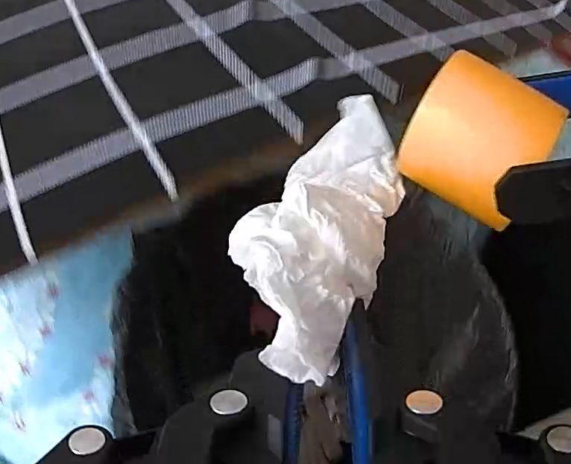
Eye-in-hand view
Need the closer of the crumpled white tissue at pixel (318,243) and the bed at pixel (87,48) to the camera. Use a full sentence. Of the bed at pixel (87,48) and the crumpled white tissue at pixel (318,243), the one nearer the lens is the crumpled white tissue.
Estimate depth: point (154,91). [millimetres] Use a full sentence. Point (154,91) sits 162 millimetres from the camera.
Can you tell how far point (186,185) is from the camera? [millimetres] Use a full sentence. The distance between the lens and point (186,185) is 141 millimetres.
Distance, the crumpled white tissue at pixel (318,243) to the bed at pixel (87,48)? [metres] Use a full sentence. The crumpled white tissue at pixel (318,243) and the bed at pixel (87,48) are 0.135 metres apart.
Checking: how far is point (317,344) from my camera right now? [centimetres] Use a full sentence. Point (317,344) sits 9.9 centimetres from the camera.
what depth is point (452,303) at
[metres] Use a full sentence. The depth of point (452,303) is 0.295 metres.
